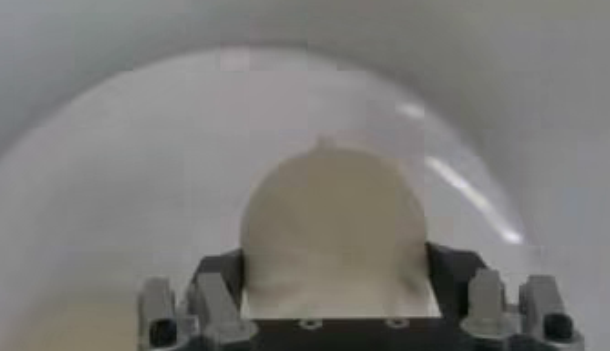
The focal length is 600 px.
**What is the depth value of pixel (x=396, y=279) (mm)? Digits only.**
227

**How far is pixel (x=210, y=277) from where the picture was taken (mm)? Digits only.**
196

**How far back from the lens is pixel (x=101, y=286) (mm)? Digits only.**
271

